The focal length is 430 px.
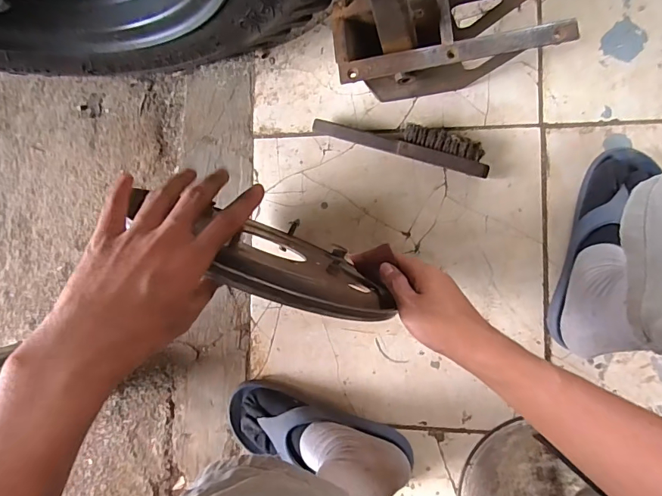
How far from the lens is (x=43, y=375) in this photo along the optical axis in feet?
0.742

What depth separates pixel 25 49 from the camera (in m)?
0.554

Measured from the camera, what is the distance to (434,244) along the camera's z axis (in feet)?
1.919

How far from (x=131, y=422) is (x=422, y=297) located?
53.4cm

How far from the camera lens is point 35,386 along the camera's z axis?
0.733 ft

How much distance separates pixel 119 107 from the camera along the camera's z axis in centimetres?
69.0

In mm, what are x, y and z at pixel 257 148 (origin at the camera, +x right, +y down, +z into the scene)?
(-108, -148, 634)

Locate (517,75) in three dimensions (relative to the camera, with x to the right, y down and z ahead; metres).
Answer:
(0.253, -0.233, 0.566)

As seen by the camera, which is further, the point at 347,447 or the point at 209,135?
the point at 209,135

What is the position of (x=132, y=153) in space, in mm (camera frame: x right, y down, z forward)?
(-312, -150, 679)

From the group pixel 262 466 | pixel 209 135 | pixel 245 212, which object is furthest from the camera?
pixel 209 135

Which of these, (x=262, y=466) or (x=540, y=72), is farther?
(x=540, y=72)

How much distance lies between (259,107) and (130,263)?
425mm

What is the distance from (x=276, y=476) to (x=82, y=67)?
57.3 cm

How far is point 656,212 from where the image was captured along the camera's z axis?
365mm

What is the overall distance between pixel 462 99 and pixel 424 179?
0.397 ft

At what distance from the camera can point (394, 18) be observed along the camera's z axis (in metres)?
0.414

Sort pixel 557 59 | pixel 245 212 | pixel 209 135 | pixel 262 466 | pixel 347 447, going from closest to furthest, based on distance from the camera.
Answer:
pixel 245 212 < pixel 262 466 < pixel 347 447 < pixel 557 59 < pixel 209 135

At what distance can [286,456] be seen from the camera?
1.795ft

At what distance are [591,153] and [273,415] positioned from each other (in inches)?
21.02

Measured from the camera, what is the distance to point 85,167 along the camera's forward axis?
2.280 feet

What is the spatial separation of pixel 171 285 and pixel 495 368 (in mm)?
248
